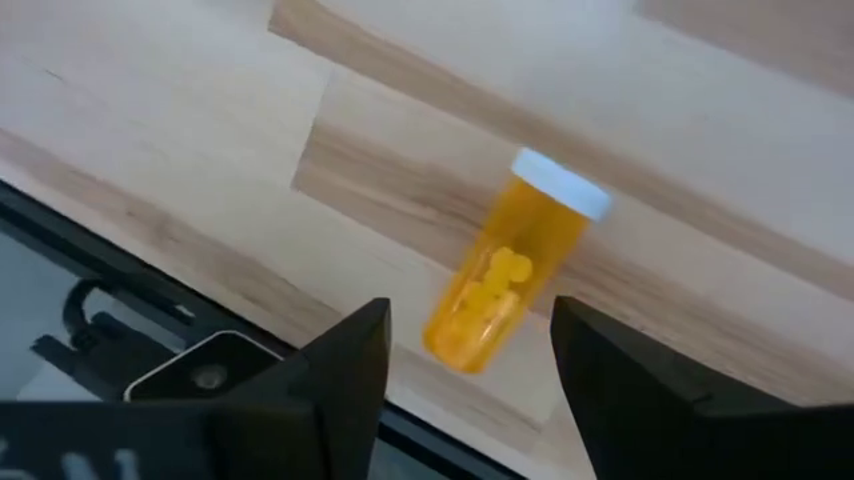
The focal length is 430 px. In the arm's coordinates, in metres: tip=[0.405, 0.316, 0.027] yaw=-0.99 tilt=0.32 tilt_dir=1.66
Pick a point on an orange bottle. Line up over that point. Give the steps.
Orange bottle: pixel (514, 272)
Where the gripper would land: (479, 305)
Offset right in the picture ~ 0.009 m
Offset up in the picture ~ 0.008 m
Picture right, in the arm's axes = (cos(yaw), sin(yaw)) = (cos(-0.99), sin(-0.99)) = (0.549, -0.836)
Picture up, in the arm's axes = (-sin(yaw), cos(yaw)) = (0.836, 0.549)
Move = offset right * picture right + offset up * picture up = 0.009 * (0.549, -0.836) + 0.008 * (0.836, 0.549) = (0.012, -0.003) m
New position = tip + move = (0.405, 0.316) + (0.012, -0.003) = (0.417, 0.313) m
Distance to move = sqrt(0.012**2 + (-0.003)**2) = 0.012 m
Lined up before the move (within 0.02 m)? 0.012 < 0.02, so yes
